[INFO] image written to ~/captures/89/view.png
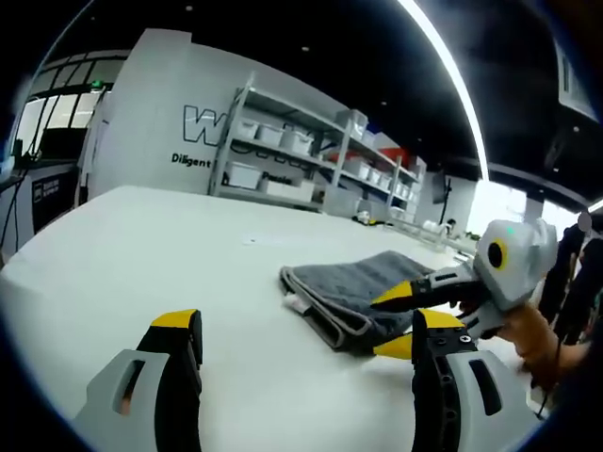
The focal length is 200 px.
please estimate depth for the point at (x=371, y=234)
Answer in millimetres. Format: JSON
{"result_mm": 999}
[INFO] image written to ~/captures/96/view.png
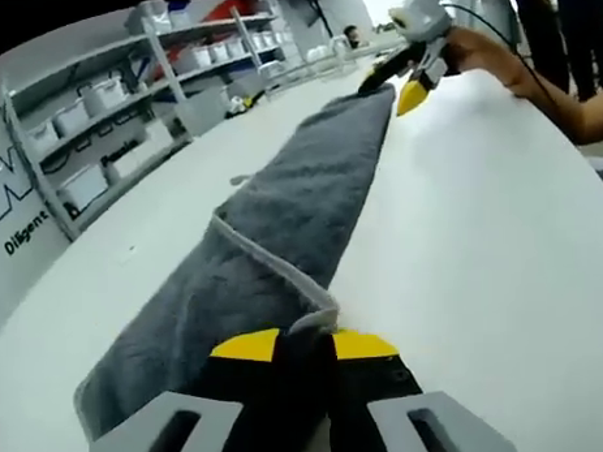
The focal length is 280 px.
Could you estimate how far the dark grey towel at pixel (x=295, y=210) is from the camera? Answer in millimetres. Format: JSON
{"result_mm": 259}
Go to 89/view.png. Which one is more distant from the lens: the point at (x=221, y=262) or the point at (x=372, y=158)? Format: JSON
{"result": "point at (x=372, y=158)"}
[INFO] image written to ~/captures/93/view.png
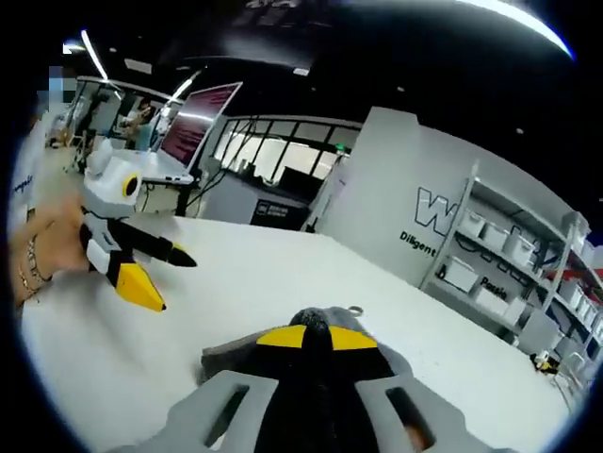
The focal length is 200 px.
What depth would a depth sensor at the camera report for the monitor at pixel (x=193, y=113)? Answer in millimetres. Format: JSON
{"result_mm": 400}
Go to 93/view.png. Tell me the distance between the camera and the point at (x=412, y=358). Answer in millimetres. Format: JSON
{"result_mm": 306}
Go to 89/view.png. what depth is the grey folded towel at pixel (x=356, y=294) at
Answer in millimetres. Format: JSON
{"result_mm": 247}
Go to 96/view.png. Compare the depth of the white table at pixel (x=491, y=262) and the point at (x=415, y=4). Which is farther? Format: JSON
{"result": "point at (x=415, y=4)"}
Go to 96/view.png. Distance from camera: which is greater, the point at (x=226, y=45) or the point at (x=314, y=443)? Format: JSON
{"result": "point at (x=226, y=45)"}
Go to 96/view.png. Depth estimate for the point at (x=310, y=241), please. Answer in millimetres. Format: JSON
{"result_mm": 218}
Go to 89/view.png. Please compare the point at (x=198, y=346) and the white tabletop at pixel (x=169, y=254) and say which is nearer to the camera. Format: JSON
{"result": "point at (x=198, y=346)"}
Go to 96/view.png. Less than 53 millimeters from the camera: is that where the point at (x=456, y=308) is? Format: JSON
{"result": false}
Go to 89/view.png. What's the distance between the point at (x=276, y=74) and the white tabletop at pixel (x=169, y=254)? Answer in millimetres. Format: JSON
{"result_mm": 3104}
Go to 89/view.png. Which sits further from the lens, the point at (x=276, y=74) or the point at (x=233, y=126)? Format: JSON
{"result": "point at (x=276, y=74)"}
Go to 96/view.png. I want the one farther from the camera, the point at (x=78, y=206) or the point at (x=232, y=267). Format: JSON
{"result": "point at (x=78, y=206)"}
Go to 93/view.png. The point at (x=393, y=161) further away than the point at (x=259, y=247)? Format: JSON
{"result": true}
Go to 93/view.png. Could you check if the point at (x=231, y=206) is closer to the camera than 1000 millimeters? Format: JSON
{"result": false}
